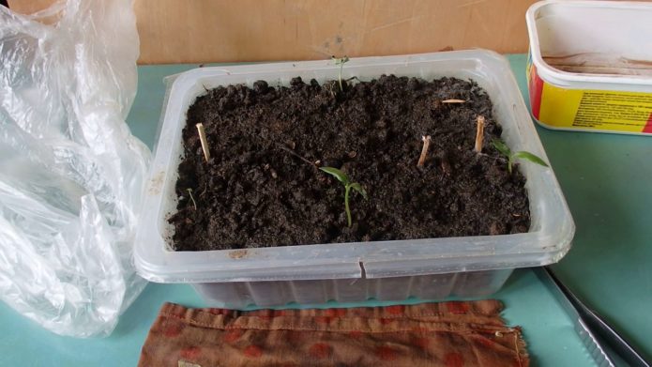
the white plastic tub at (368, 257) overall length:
22 cm
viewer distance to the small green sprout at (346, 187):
38 cm
